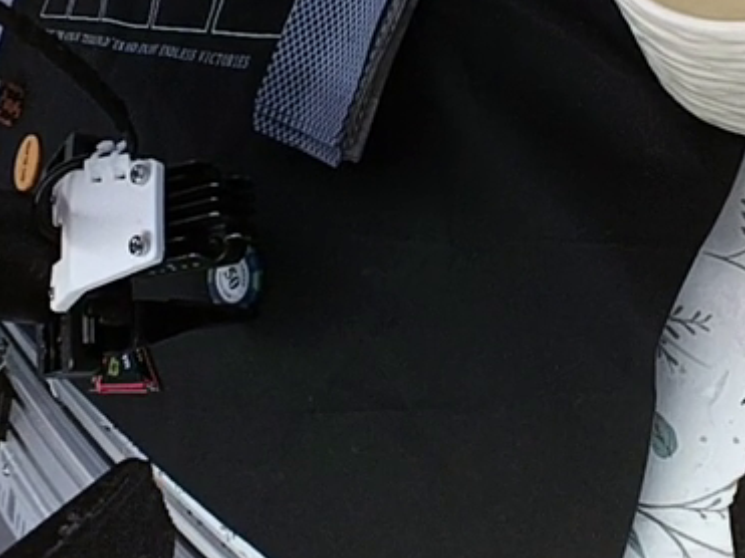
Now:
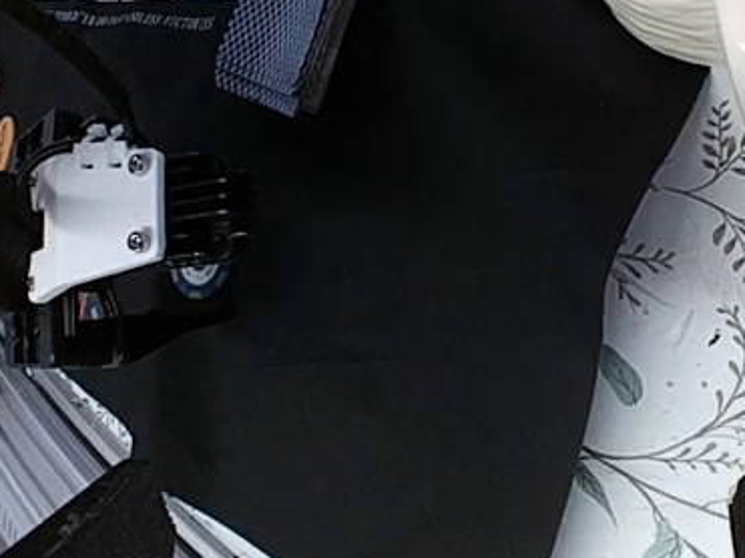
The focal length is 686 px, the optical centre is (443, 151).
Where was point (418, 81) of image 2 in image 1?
[462, 135]
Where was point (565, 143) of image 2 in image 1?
[609, 206]
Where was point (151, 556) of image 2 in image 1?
on the gripper
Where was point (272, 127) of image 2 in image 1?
[311, 171]
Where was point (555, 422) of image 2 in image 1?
[592, 472]
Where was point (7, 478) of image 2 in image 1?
[31, 497]
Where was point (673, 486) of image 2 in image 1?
[703, 534]
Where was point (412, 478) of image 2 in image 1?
[451, 520]
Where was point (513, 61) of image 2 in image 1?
[558, 121]
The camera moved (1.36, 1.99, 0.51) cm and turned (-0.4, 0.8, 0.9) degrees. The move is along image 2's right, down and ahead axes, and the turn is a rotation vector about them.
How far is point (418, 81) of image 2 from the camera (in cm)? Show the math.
Match in image 1: (462, 135)
Lens distortion: small
Corrected for the turn = (462, 135) rotated by (0.4, -0.8, -0.9) degrees = (452, 130)
Parallax in y = 130 − 81 = 49 px
Pixels from centre = 130 − 151 = -21 px
Depth = (focal length × move down − pixels from centre × move ahead) ÷ parallax = (686 × 1.99 − (-21) × 0.51) ÷ 49 = (1365.14 − (-10.71)) ÷ 49 = 1375.85 ÷ 49 = 28.1 cm
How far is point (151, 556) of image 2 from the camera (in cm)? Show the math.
Match in image 1: it moves with the camera, so can't triangulate
Depth by eye ≈ 8.8 cm
